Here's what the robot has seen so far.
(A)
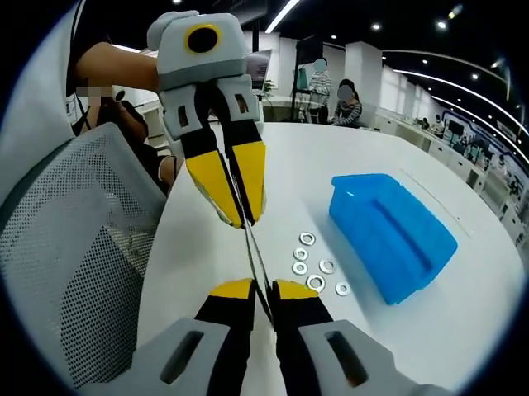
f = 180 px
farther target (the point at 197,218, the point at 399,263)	point at 197,218
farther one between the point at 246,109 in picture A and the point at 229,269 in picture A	point at 229,269 in picture A
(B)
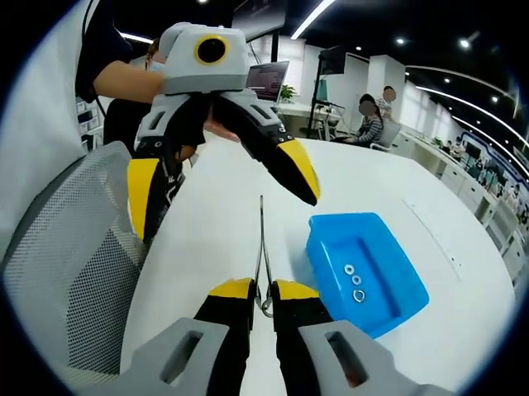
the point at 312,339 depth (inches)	2
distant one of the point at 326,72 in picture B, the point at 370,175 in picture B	point at 326,72 in picture B
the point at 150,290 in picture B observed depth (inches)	6
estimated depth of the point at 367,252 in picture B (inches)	9
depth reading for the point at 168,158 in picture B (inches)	4
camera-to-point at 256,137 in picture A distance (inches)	4
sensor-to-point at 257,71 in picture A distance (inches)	26
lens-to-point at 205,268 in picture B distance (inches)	8
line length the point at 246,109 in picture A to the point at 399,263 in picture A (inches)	7
